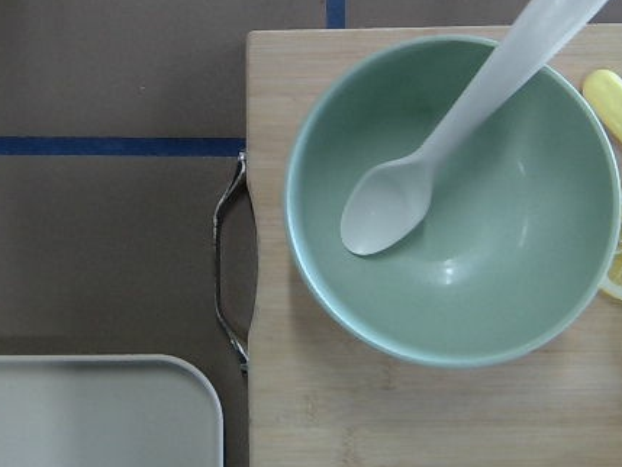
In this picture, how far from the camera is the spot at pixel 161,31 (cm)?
35.9
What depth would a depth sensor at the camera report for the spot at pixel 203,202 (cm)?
36.2
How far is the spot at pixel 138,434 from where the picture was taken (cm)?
36.4
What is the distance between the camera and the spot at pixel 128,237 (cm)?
36.2
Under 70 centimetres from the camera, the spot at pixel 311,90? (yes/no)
Yes
